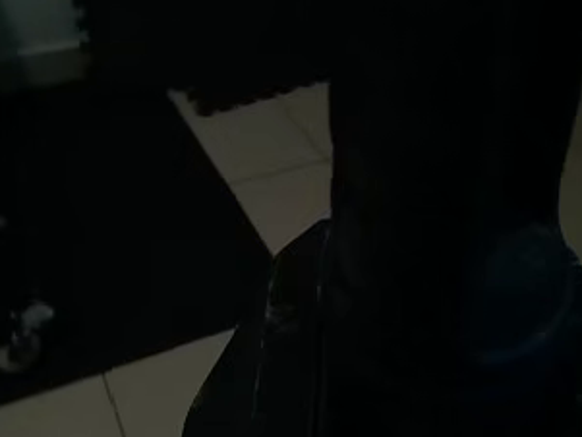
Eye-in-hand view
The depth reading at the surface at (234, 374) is 74 mm.
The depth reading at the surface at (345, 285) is 70 mm.
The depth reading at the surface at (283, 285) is 82 mm.
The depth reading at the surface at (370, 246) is 64 mm.
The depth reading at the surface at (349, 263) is 68 mm.
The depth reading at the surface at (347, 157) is 62 mm.
